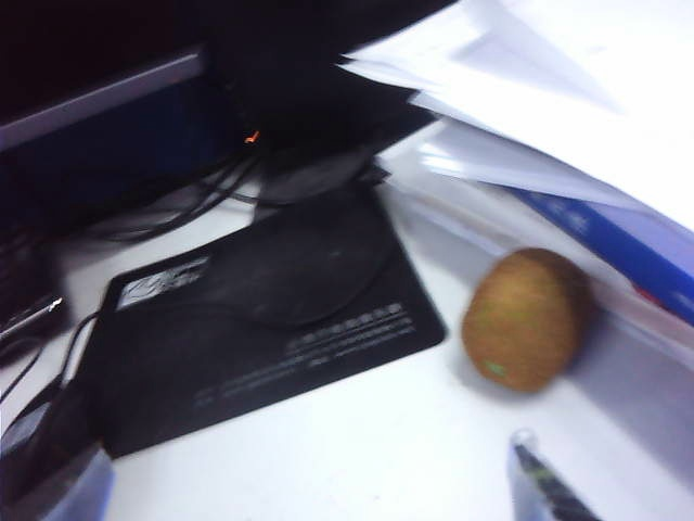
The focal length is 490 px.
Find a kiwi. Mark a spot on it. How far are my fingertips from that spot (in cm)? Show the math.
Where the fingertips would meet: at (307, 451), depth ≈ 9.6 cm
Kiwi: at (526, 320), depth ≈ 22.6 cm
Ahead = object depth - fingertip depth = 22.6 - 9.6 = 13.0 cm
Right of the fingertips ≈ 8.8 cm
Down from the fingertips ≈ -0.9 cm
Straight-line distance = sqrt(ahead^2 + right^2 + down^2) = sqrt(13.0^2 + 8.8^2 + (-0.9)^2) = 15.7 cm
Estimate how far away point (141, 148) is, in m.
0.538
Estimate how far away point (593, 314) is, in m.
0.248
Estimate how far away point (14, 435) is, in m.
0.259
